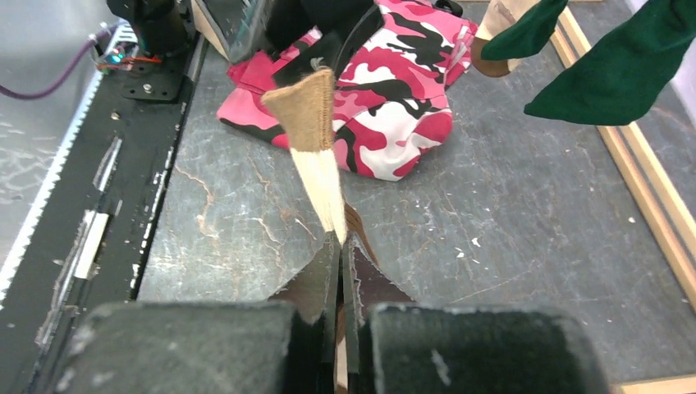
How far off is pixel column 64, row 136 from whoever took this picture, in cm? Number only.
41.9
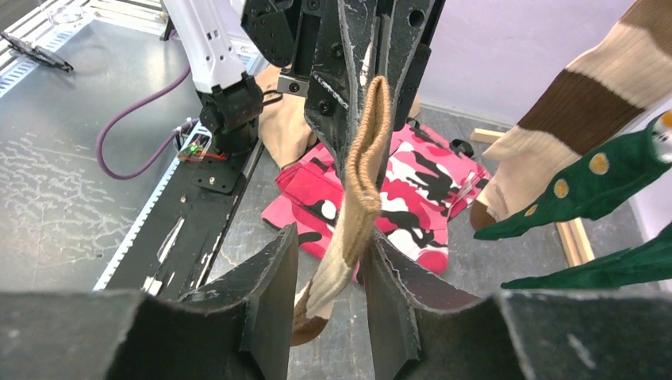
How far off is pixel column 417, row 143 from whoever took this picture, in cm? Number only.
60.6
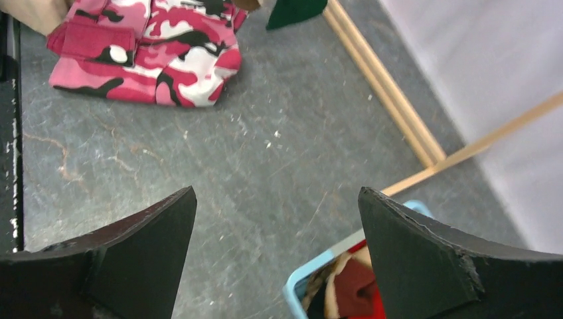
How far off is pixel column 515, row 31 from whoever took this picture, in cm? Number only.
45.9
